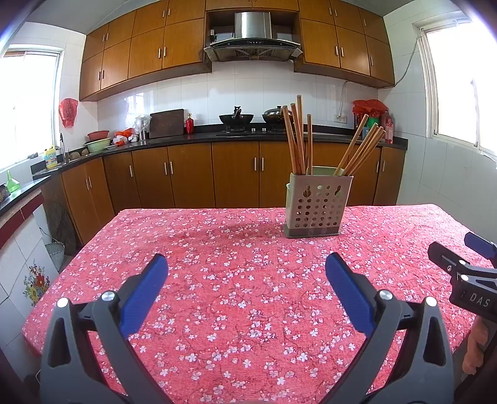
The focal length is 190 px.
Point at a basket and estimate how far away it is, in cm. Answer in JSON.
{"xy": [316, 198], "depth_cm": 36.3}
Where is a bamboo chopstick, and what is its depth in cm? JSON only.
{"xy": [292, 154], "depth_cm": 30.8}
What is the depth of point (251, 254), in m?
0.350
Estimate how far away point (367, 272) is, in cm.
28.1
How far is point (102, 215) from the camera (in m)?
1.496
